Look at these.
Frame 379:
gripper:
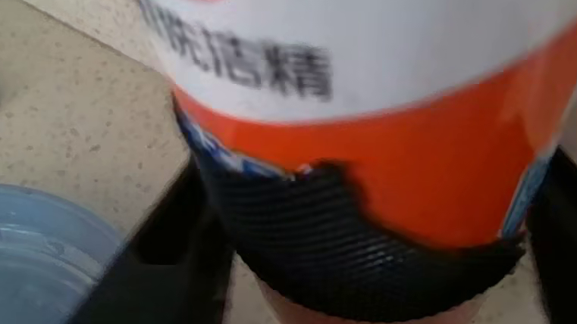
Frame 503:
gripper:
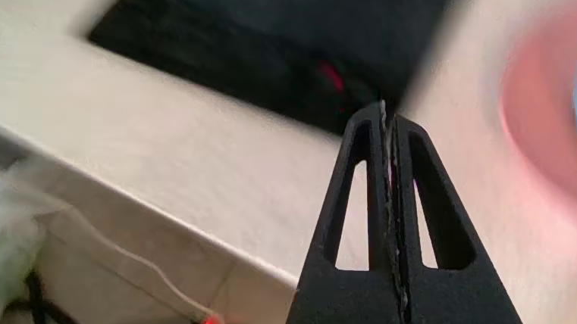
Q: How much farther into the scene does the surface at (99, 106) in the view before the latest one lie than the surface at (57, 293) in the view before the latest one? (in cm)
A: 6.1 centimeters
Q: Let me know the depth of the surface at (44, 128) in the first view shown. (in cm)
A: 23.5 centimeters
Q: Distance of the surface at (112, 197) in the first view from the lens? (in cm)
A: 21.2 centimeters
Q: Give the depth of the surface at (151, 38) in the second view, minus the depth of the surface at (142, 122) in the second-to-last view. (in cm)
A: 20.2 centimeters
